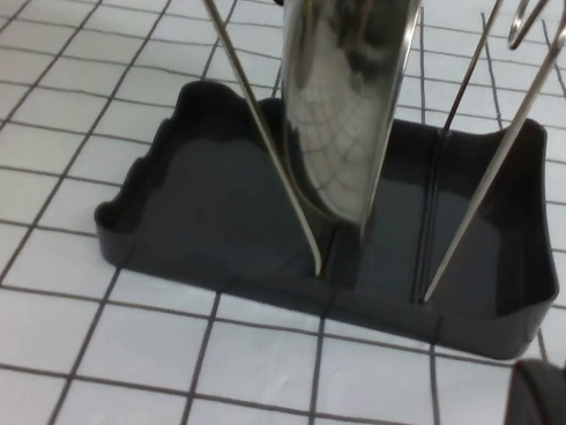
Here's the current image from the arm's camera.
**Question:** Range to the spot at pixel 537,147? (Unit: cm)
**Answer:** 40.1 cm.

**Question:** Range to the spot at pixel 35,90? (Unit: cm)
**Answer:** 44.9 cm.

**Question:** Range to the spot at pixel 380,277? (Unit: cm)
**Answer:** 35.1 cm.

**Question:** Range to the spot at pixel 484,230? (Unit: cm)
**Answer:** 38.3 cm.

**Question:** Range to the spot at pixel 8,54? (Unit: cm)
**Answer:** 47.7 cm.

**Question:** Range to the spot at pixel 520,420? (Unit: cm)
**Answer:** 10.9 cm.

